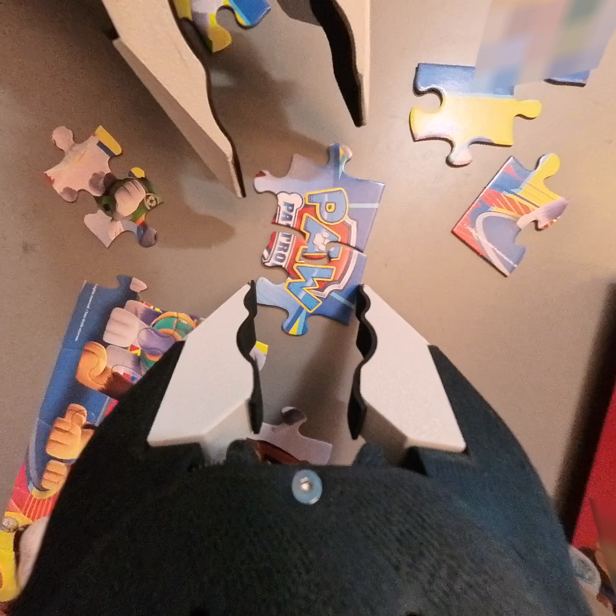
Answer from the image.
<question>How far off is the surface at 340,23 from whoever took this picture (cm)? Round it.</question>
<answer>The camera is 10 centimetres from the surface at 340,23.</answer>
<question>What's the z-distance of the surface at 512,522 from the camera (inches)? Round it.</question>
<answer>The camera is 2 inches from the surface at 512,522.</answer>
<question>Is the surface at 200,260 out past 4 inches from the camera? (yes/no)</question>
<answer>yes</answer>
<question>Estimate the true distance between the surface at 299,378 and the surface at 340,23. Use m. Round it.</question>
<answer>My estimate is 0.17 metres.</answer>
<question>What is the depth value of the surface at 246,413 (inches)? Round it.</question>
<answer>Depth: 3 inches.</answer>
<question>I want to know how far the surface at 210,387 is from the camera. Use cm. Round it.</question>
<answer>Looks like 7 centimetres.</answer>
